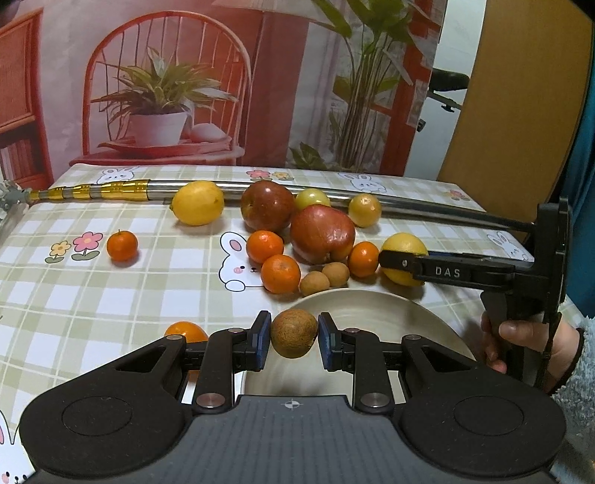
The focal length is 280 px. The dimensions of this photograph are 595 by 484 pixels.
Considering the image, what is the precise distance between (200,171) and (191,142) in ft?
0.705

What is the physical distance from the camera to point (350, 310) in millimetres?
239

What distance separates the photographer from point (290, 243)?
328mm

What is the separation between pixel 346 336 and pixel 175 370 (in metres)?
0.068

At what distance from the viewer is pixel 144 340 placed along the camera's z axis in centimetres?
19.3

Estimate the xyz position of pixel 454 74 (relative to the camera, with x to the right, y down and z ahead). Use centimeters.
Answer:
(56.2, -60.1, 74.6)

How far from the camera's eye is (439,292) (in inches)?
11.84

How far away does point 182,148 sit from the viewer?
24.22 inches

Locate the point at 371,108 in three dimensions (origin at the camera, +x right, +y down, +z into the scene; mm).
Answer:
(202, -362, 677)

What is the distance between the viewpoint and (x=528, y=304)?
0.163 m

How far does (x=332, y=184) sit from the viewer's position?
489 millimetres

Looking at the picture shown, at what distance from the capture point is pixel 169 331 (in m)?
0.169

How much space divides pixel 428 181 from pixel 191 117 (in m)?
0.593

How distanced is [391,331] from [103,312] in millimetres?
264

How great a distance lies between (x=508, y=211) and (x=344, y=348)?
0.700 m

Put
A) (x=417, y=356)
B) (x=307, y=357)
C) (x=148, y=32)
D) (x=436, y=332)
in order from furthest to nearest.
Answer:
(x=148, y=32) → (x=436, y=332) → (x=307, y=357) → (x=417, y=356)

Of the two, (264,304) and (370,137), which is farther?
(370,137)

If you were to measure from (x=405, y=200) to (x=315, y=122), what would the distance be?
1.219 feet

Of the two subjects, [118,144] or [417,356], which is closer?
[417,356]

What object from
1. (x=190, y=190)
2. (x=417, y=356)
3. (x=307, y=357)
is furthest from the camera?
(x=190, y=190)

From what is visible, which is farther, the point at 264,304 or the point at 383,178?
the point at 383,178

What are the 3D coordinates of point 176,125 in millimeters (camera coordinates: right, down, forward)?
(-284, -279, 577)

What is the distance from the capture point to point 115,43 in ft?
1.293
